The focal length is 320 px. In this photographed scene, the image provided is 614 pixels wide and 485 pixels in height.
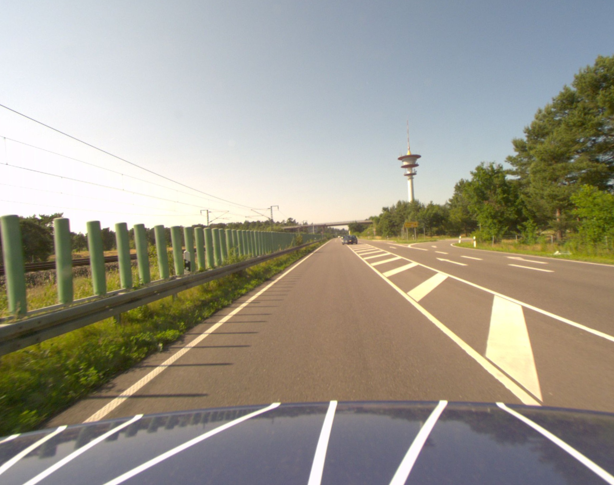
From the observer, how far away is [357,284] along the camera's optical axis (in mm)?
10779

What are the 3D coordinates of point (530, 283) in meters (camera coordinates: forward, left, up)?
(9.43, -6.87, -1.27)

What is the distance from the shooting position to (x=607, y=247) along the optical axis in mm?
15794

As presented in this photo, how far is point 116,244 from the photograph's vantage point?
6085 millimetres

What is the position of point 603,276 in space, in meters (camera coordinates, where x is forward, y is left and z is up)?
(10.21, -10.06, -1.17)

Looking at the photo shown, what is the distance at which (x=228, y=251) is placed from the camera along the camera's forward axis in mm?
12043

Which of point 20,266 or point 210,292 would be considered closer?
point 20,266

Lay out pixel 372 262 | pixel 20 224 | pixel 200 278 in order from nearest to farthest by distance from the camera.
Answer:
pixel 200 278 < pixel 372 262 < pixel 20 224

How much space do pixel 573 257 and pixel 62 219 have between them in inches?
3842

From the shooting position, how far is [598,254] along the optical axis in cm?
1615

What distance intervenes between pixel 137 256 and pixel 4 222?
53.8 metres

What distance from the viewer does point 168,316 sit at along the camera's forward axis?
6700 mm

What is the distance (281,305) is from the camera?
316 inches

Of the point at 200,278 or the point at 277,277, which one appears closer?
the point at 200,278

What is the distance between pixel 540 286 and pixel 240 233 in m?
10.6

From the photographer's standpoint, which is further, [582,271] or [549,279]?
[582,271]

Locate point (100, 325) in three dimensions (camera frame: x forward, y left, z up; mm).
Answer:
(5022, 2985, -1208)

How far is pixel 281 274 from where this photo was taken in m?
14.3

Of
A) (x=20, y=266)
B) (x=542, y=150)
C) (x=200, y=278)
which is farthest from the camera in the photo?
(x=542, y=150)

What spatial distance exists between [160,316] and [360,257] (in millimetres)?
16993

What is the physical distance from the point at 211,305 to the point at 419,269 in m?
9.63

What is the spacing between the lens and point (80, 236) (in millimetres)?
5343

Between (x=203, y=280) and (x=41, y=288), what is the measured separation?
41.3 feet
